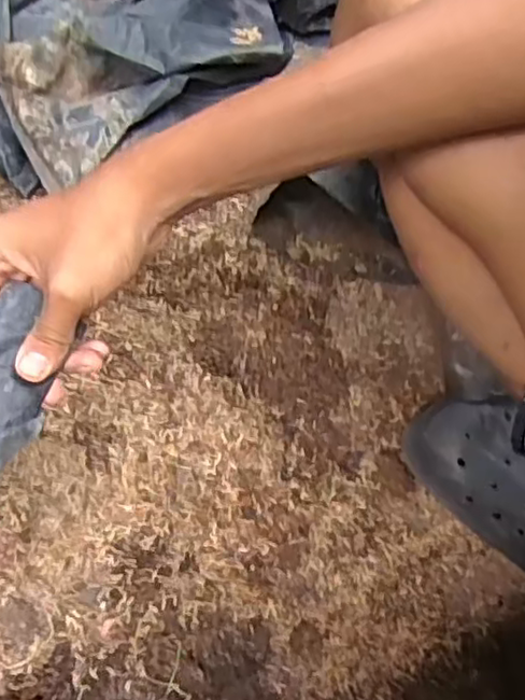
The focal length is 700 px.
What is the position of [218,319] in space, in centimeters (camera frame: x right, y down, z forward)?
(-3.8, -2.3, 61.4)

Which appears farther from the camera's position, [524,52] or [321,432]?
[321,432]

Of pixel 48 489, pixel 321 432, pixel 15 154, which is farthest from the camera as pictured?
pixel 15 154

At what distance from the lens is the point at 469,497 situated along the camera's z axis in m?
0.531

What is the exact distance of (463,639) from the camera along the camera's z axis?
0.524m

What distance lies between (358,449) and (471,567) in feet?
0.437

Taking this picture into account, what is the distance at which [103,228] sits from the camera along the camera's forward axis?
328mm

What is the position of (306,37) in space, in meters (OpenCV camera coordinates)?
(0.043, -0.306, 0.741)

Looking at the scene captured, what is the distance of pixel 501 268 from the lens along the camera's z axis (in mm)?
377

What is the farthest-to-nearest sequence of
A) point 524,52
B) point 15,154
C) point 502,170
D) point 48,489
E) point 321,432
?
point 15,154 → point 321,432 → point 48,489 → point 502,170 → point 524,52

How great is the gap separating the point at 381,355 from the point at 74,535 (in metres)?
0.311

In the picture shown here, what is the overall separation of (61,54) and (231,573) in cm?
47.7

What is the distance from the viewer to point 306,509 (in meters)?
0.534

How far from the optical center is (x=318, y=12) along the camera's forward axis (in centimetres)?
71.8

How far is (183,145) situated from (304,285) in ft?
1.126

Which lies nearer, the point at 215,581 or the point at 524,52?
the point at 524,52

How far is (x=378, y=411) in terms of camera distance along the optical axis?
61.5cm

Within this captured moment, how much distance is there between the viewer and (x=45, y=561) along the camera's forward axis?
1.548ft

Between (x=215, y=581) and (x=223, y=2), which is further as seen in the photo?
(x=223, y=2)

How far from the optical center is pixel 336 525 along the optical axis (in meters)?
0.535

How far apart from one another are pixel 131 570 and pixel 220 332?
0.217 meters

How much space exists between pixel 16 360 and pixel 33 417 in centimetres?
2.8

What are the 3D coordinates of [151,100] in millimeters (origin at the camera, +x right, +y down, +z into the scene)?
(-101, -221, 666)
